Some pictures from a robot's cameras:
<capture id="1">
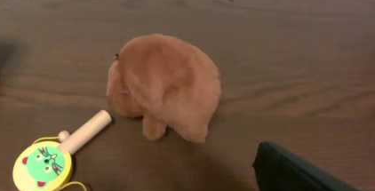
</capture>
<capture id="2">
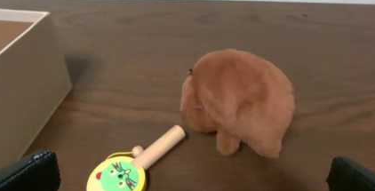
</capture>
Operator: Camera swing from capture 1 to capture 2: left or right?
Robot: left
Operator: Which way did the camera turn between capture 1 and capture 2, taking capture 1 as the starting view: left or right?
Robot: left
